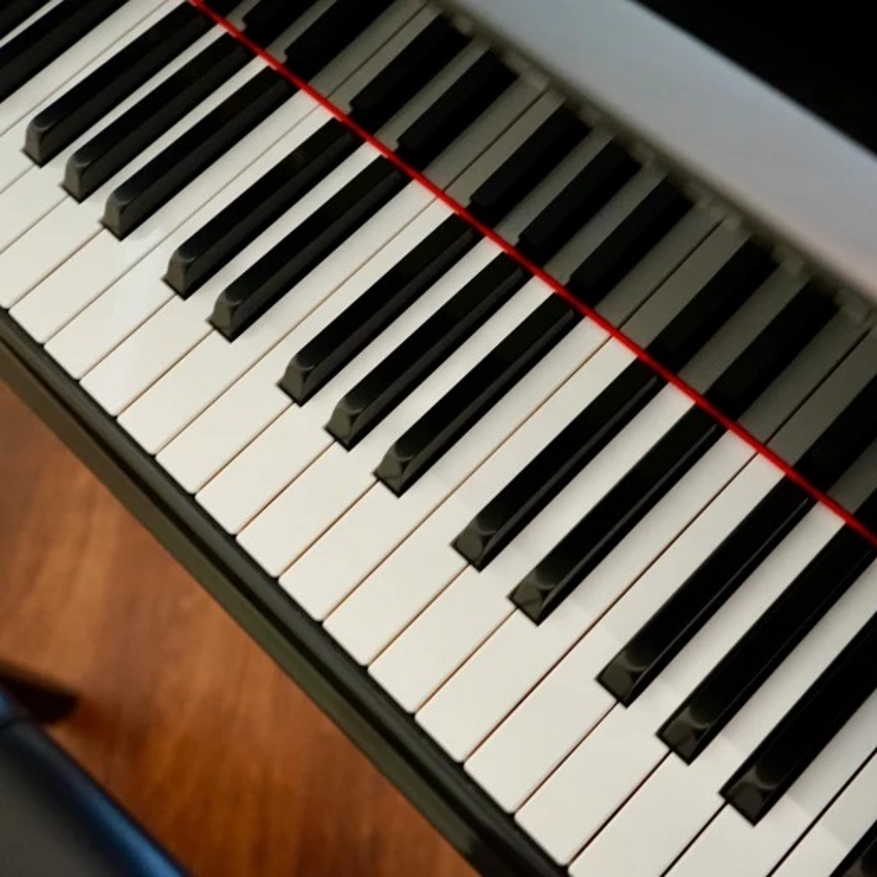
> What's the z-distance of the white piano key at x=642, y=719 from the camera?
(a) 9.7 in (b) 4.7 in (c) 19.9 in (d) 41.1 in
(c)
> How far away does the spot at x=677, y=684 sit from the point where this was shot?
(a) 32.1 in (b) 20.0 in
(b)
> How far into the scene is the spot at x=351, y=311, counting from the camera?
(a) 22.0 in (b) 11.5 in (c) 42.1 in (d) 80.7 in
(a)
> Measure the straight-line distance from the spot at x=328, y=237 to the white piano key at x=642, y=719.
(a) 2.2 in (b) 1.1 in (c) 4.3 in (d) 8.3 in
(d)
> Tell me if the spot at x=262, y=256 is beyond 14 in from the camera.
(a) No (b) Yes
(b)
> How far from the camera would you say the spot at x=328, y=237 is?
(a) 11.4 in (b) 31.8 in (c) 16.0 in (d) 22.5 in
(d)
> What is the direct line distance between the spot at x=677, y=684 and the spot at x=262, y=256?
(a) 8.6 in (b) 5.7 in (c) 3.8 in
(a)
